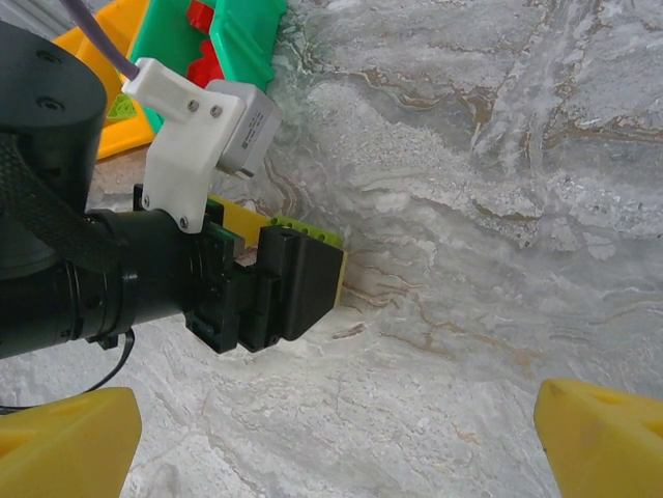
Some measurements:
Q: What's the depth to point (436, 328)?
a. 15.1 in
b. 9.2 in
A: b
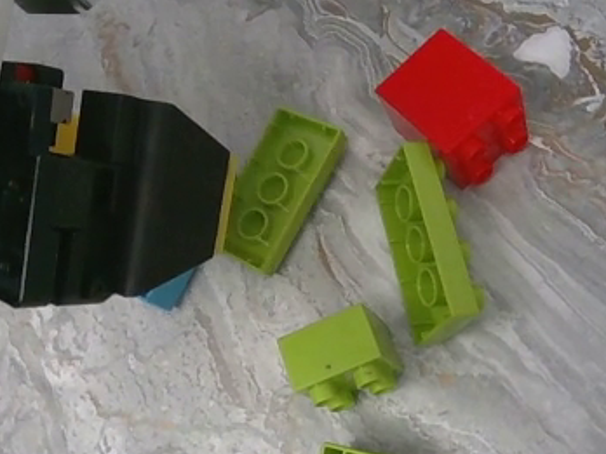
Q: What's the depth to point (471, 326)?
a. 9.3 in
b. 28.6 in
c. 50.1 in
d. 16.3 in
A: a
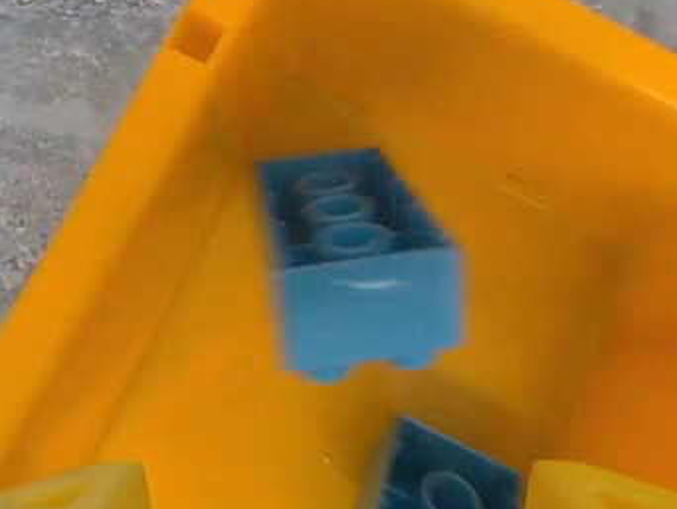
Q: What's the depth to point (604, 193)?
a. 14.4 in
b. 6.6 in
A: b
